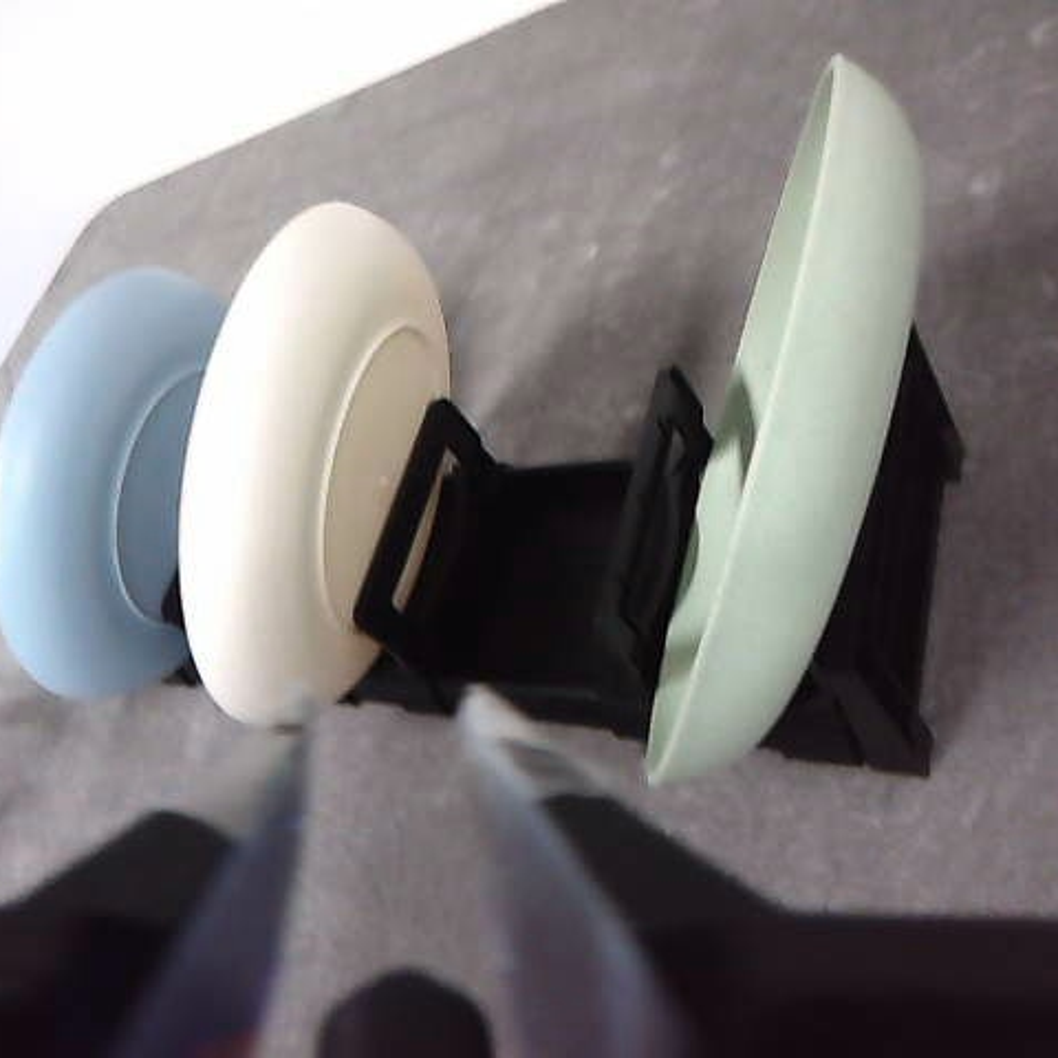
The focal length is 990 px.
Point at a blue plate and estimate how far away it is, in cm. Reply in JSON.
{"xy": [91, 450], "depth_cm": 38.3}
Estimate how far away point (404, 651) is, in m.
0.390
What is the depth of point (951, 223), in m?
0.396
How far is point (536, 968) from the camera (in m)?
0.097
